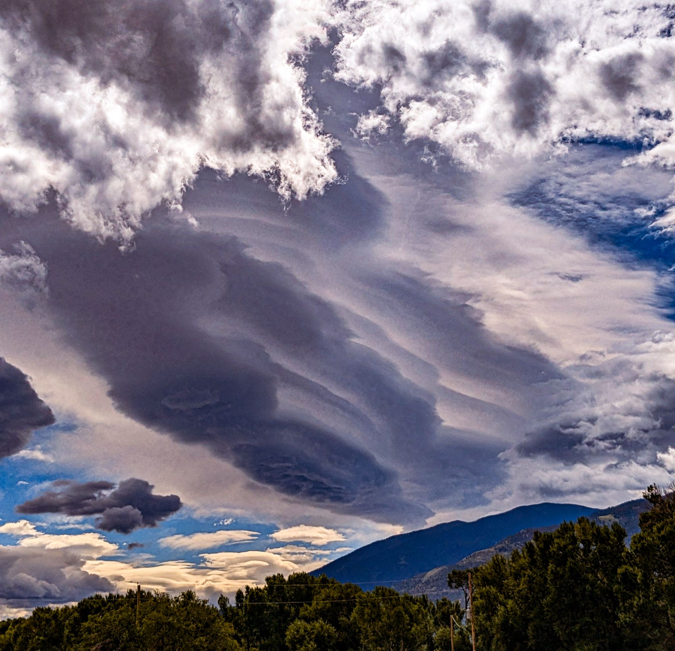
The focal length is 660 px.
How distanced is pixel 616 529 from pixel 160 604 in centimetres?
5506

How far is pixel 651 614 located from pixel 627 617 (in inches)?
97.2

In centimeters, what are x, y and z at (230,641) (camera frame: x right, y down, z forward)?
(-1289, 3826, 7950)

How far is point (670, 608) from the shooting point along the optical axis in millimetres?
66500

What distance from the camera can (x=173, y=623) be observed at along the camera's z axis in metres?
73.9

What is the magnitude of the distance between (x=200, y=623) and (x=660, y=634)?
5042 cm

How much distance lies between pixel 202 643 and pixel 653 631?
161 ft

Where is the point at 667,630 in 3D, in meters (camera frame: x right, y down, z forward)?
(34.02, 31.42, 67.75)

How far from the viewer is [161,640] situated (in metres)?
73.2

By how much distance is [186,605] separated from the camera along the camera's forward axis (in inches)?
3118

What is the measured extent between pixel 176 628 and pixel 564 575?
44849 millimetres

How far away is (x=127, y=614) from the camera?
74.4 meters

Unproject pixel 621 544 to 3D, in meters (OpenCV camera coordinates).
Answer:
(32.59, 25.13, 75.38)

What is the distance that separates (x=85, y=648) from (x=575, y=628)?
55125mm

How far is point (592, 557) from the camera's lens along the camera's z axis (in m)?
76.6

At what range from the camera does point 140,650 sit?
72625 mm

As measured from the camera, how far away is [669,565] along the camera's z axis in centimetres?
6919

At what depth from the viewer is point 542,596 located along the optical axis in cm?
7812
